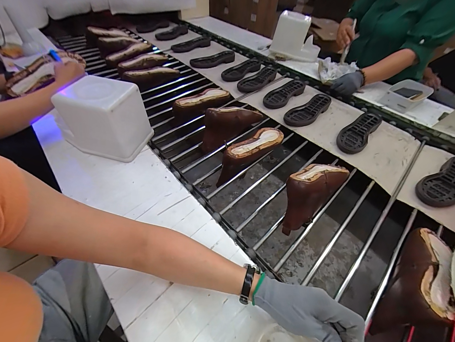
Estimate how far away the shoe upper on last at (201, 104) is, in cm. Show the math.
Opposite edges: (173, 115), (226, 90)
Real span: about 21.9 cm
Span in the image = sqrt((226 - 173)^2 + (115 - 90)^2) = 59 px
Focal length: about 200 px
Depth = focal length * real span / span in the image = 200 * 21.9 / 59 = 74.2 cm
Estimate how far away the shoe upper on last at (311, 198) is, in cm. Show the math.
Opposite edges: (344, 167), (284, 234)
Real span: about 22.6 cm
Span in the image = sqrt((344 - 284)^2 + (234 - 167)^2) = 90 px
Depth = focal length * real span / span in the image = 200 * 22.6 / 90 = 50.2 cm
